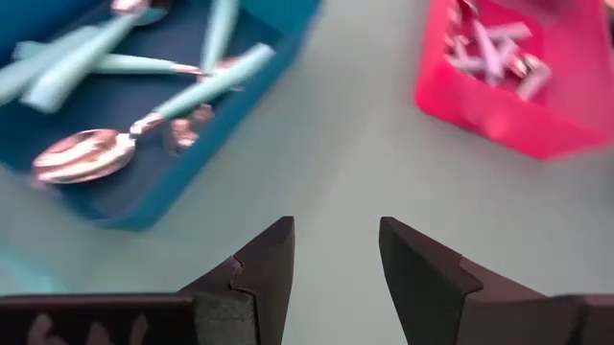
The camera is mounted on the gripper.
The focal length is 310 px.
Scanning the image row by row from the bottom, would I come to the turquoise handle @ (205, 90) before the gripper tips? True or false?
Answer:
False.
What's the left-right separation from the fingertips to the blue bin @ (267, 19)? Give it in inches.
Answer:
left by 2.1
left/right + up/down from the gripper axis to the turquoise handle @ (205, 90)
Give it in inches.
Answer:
left by 3.7 / up by 1.4
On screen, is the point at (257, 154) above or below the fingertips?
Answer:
Above.
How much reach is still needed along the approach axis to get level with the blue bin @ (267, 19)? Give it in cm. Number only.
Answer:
25.4
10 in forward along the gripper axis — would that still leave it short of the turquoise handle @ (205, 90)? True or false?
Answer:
False.
